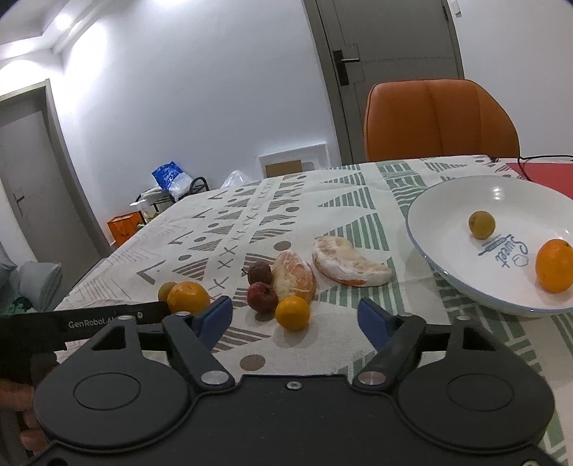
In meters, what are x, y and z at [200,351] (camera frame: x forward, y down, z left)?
(0.067, 0.032, 0.027)

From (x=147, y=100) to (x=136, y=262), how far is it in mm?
1955

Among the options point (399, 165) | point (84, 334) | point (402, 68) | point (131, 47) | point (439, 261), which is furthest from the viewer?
point (131, 47)

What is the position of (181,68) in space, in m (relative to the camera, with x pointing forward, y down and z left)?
(1.510, -1.201, 0.805)

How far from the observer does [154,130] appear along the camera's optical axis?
1793 mm

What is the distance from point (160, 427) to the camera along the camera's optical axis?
37mm

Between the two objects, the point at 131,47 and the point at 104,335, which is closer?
the point at 104,335

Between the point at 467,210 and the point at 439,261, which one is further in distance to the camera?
the point at 467,210

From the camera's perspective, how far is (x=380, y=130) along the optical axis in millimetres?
617

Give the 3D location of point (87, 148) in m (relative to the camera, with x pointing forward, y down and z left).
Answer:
(1.978, -0.877, 2.069)

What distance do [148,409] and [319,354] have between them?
0.464ft

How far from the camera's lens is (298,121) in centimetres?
160.7

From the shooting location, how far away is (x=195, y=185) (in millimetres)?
1914

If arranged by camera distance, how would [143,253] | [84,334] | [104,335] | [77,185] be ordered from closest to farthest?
1. [104,335]
2. [84,334]
3. [143,253]
4. [77,185]

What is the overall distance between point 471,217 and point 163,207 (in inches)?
86.78

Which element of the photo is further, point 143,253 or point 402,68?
point 402,68

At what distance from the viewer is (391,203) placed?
319 mm

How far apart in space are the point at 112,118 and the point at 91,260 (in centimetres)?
146.8

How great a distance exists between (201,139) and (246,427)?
2.010m

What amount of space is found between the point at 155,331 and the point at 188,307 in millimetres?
138

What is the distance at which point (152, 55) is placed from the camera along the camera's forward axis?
4.807 feet

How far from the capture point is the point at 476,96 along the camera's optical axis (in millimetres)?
568

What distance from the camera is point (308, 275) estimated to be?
0.724 feet
